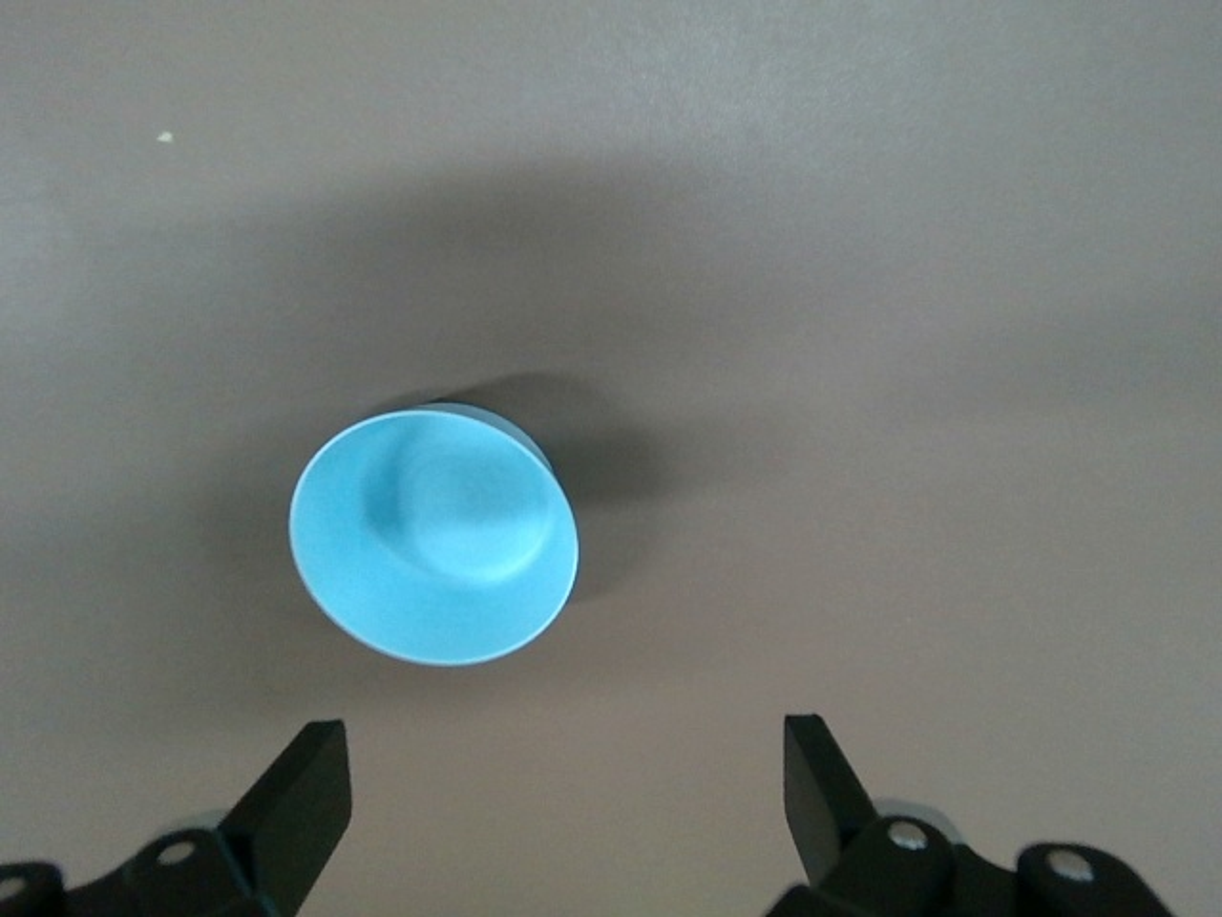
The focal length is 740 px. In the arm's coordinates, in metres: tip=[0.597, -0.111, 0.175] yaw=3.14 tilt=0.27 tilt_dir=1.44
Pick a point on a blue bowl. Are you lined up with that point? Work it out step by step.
Blue bowl: at (430, 516)
Going straight down, the gripper lands at: (601, 438)
Error right in the picture ≈ -0.083 m
Error up in the picture ≈ -0.040 m
Picture right, in the arm's axes = (cos(yaw), sin(yaw)) = (cos(3.14), sin(3.14)) = (-1.000, 0.002)
Picture up, in the arm's axes = (-sin(yaw), cos(yaw)) = (-0.002, -1.000)
Move = error right × picture right + error up × picture up = -0.083 × (-1.000, 0.002) + (-0.040) × (-0.002, -1.000) = (0.083, 0.040) m
New position = tip + move = (0.597, -0.111) + (0.083, 0.040) = (0.680, -0.071) m
Length of the move = √(0.083² + 0.040²) = 0.092 m
Lined up (within 0.02 m)? 0.092 ≥ 0.02, so no
